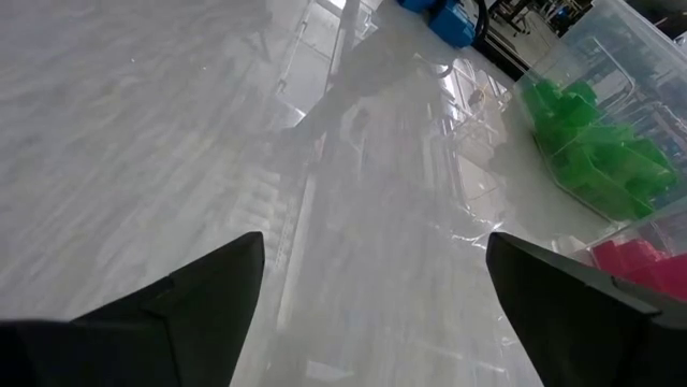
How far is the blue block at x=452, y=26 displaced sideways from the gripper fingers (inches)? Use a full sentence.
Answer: To be in line with the blue block at x=452, y=26, the fingertips should slide 5.2 in to the right.
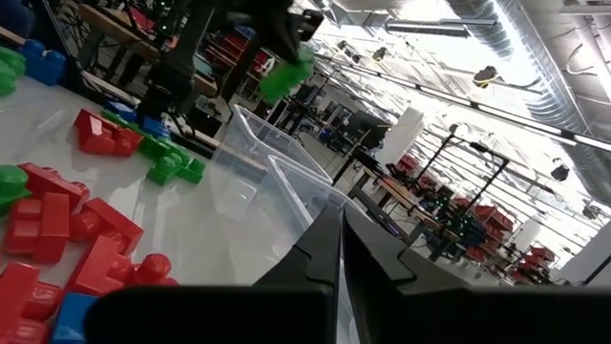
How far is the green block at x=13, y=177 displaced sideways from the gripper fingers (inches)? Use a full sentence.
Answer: To be in line with the green block at x=13, y=177, the fingertips should slide 11.0 in to the left.
